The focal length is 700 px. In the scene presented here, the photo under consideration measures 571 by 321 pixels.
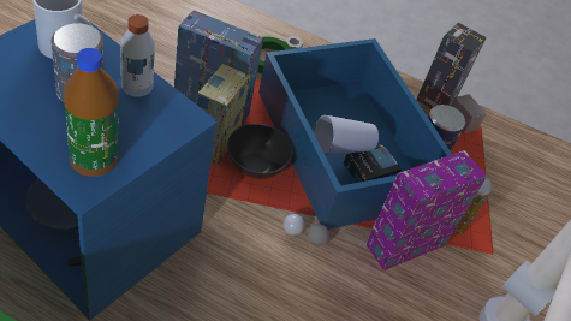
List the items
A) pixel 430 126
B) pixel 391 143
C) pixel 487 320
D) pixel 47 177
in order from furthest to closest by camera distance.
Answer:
pixel 391 143 → pixel 430 126 → pixel 487 320 → pixel 47 177

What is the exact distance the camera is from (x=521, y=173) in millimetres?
1538

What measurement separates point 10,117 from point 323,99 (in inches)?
29.85

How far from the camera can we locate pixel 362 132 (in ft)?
4.597

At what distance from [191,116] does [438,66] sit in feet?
2.243

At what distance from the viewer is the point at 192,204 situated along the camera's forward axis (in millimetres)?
1193

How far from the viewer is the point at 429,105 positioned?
1.618 m

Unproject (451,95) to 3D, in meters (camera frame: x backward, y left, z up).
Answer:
(-1.566, -0.364, 0.144)

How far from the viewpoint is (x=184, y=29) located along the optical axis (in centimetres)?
133.0

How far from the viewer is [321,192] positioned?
4.346 ft

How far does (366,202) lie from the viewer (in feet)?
4.339

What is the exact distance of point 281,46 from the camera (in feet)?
5.397

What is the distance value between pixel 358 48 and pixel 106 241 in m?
0.771

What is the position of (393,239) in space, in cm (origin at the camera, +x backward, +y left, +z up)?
(-125.3, -18.9, -13.9)

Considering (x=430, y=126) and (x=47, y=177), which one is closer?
(x=47, y=177)

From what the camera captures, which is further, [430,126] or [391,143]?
[391,143]

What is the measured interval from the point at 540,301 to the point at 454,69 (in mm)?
558
